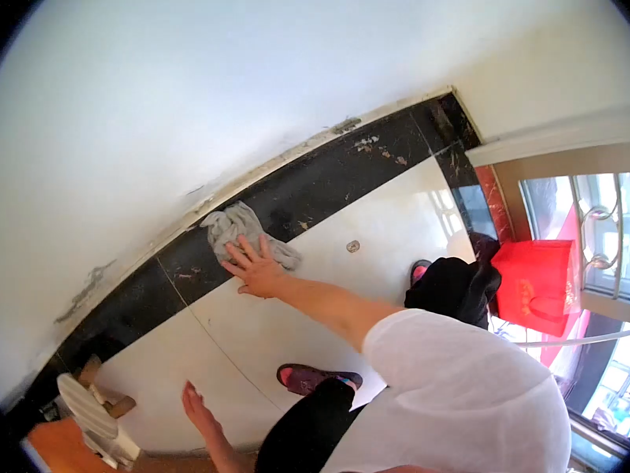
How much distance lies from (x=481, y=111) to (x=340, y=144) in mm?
448

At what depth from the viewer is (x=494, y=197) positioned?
689mm

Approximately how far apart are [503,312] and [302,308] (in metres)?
0.770

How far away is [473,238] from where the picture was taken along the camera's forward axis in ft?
2.258

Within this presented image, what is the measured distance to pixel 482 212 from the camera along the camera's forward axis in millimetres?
871

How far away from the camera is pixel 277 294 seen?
45.7 cm

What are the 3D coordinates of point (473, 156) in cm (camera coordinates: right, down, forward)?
(50.7, -26.0, 62.1)

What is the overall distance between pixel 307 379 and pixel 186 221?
0.497 metres

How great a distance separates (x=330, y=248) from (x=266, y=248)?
0.525ft

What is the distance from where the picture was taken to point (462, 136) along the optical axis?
63.1 cm

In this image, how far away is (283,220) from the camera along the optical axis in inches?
22.69

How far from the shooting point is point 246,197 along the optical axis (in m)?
0.553

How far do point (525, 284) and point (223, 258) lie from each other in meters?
0.942

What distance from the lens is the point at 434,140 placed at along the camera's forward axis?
63.8cm

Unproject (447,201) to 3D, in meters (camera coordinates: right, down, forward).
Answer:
(0.647, -0.174, 1.045)

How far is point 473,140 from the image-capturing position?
59.0cm

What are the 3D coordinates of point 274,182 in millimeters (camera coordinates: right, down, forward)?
(-97, -129, 565)
